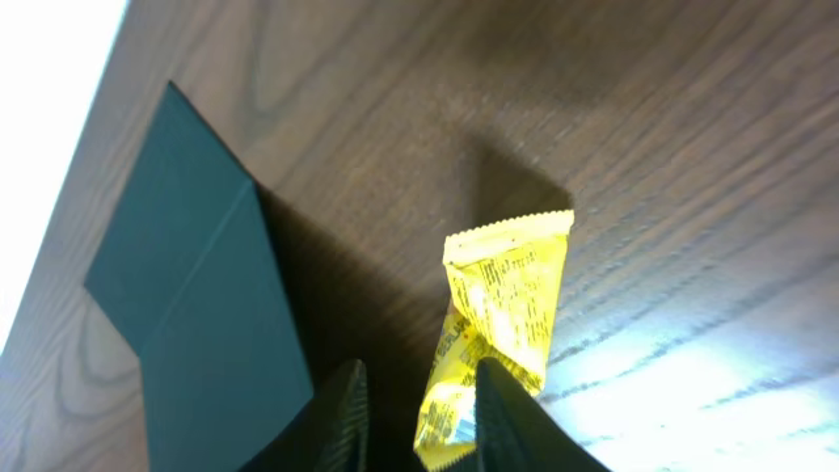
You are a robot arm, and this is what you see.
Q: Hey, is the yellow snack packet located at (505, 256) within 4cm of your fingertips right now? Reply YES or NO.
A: NO
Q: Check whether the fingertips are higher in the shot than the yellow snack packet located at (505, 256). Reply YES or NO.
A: NO
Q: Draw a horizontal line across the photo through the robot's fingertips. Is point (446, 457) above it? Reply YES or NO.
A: NO
